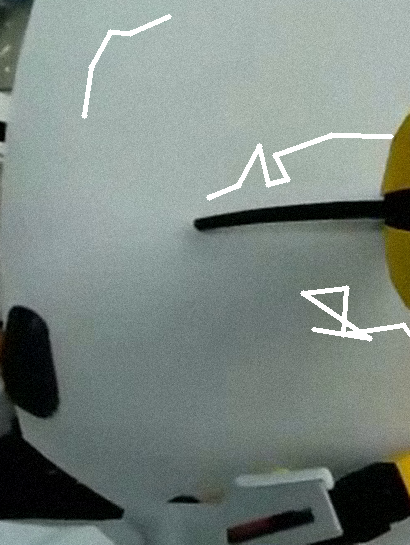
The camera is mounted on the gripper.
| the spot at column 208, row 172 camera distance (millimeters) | 167 |
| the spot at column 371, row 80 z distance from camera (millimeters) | 116 |
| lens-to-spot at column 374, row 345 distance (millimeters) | 124 |
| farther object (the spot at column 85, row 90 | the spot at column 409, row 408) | spot at column 85, row 90 |
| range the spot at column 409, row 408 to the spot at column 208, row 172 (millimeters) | 142 |
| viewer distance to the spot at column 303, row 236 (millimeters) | 140 |
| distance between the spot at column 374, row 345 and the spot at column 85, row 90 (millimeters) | 262 |
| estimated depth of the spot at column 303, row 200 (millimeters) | 139 |
